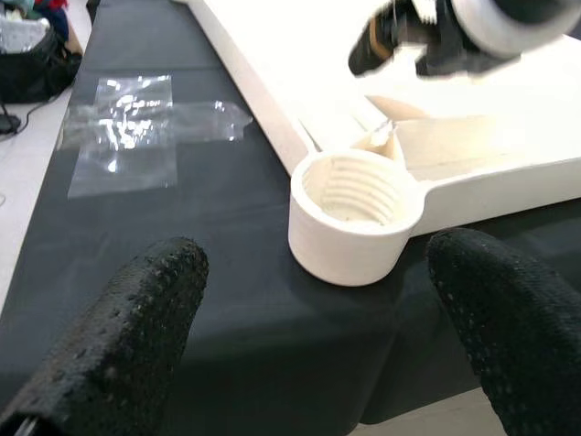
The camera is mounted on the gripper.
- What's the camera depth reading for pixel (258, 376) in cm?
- 16.0 centimetres.
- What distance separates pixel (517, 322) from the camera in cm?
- 6.7 centimetres.
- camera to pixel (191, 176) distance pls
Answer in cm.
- 23.0 centimetres.
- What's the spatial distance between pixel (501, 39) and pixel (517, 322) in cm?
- 14.2 centimetres.
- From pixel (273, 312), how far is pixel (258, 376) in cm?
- 2.7 centimetres.
